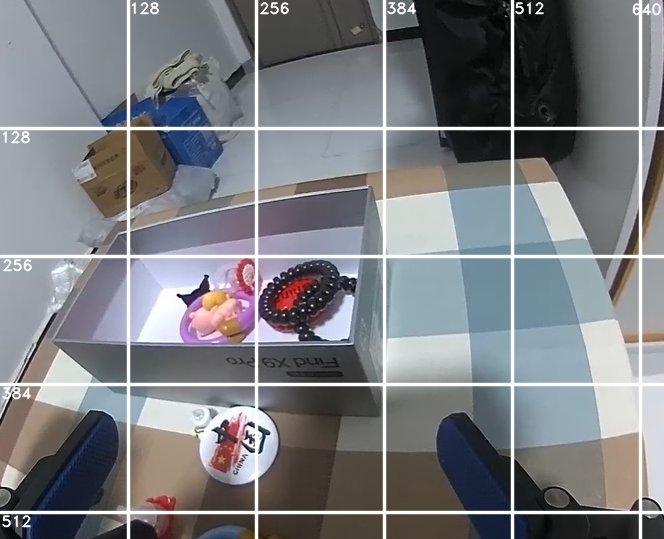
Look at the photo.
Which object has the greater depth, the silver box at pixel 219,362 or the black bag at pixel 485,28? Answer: The more distant is the black bag.
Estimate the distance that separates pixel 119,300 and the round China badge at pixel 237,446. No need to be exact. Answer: Somewhere around 14cm.
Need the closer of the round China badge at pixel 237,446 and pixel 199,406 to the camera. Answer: Should be the round China badge at pixel 237,446.
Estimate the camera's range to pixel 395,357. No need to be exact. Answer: Looks like 19cm.
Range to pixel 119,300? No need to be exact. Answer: That's 23cm.
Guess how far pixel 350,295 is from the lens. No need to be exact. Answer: Roughly 22cm from the viewpoint.
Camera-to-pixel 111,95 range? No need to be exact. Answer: It's roughly 118cm from the lens.
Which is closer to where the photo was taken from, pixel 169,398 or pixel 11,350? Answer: Pixel 169,398 is the nearer one.
